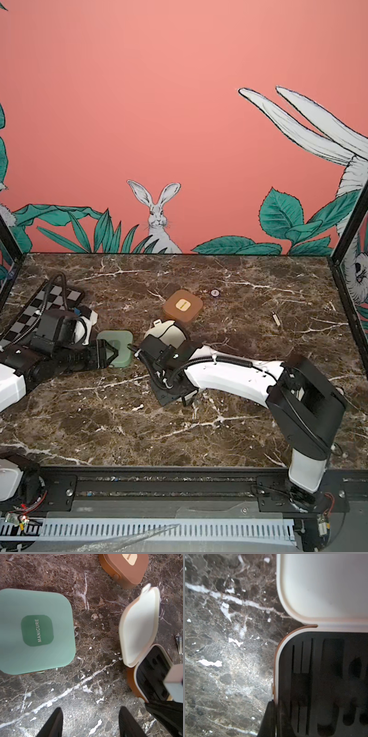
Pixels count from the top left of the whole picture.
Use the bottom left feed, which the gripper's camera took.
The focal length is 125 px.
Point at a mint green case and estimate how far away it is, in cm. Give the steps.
Position in the image: (32, 631)
Endpoints: (28, 590), (35, 671)
Size in pixels = sqrt((35 - 28)^2 + (671 - 590)^2) = 81 px
Physical size: about 10.5 cm
Depth = focal length * physical size / size in pixels = 125 * 10.5 / 81 = 16.2 cm
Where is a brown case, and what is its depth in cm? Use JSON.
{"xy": [125, 559], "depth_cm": 26.3}
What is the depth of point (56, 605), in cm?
18.9
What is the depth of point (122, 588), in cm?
29.0
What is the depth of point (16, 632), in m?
0.16
